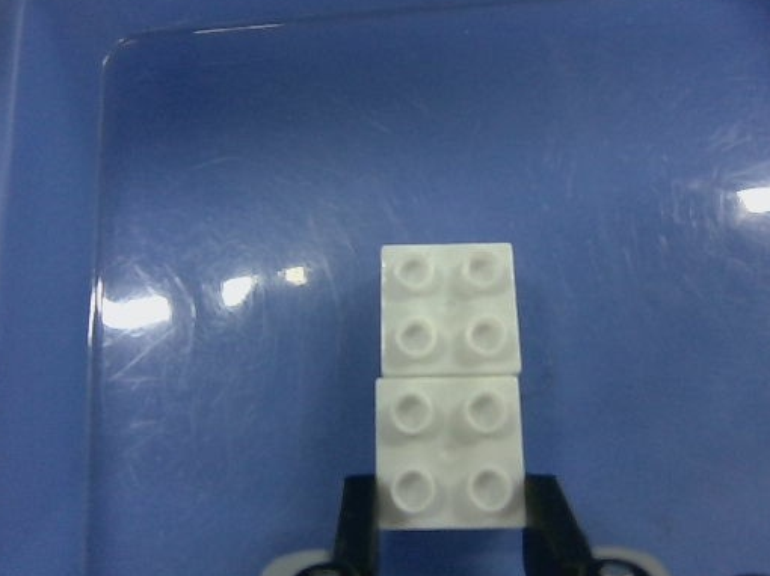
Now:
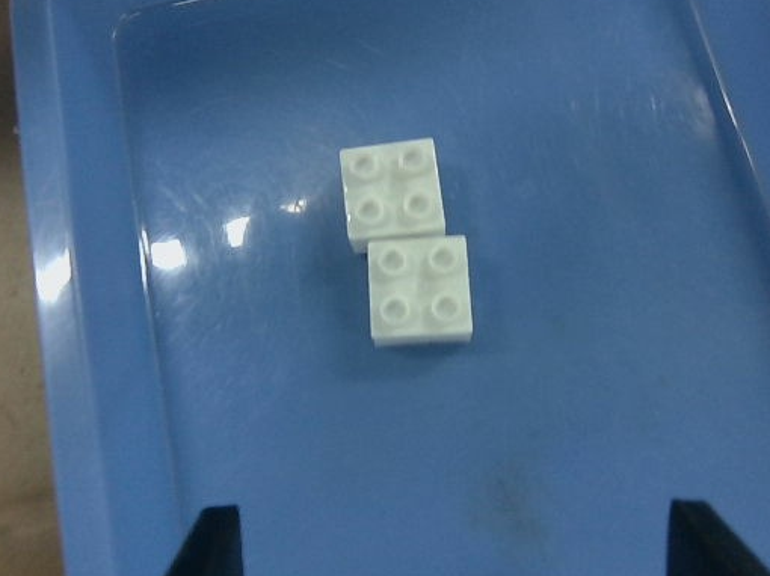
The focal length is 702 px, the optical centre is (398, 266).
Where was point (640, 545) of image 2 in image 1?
out of view
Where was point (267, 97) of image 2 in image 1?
[290, 162]
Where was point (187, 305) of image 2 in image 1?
[143, 435]
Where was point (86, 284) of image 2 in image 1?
out of view
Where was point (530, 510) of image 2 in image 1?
out of view
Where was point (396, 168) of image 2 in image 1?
[458, 279]
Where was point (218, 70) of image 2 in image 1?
[230, 120]
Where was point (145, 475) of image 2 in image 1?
out of view
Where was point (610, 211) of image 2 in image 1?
[738, 365]
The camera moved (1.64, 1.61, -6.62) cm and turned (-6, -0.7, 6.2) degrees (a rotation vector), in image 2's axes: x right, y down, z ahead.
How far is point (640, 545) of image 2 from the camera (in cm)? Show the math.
Match in image 1: out of view, so can't triangulate
Depth ≈ 22.2 cm
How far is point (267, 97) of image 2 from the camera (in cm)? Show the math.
Match in image 1: (290, 162)
Lens distortion: small
Without the rotation = (290, 162) rotated by (6, 0.7, -6.2) degrees = (282, 98)
Disparity in x = 282 - 267 = 15 px
Pixels from centre = 282 - 398 = -116 px
Depth = (focal length * move right - pixels from centre * move ahead) / disparity = (702 * 1.64 - (-116) * (-6.62)) / 15 = (1151.28 - 767.92) / 15 = 383.36 / 15 = 25.6 cm
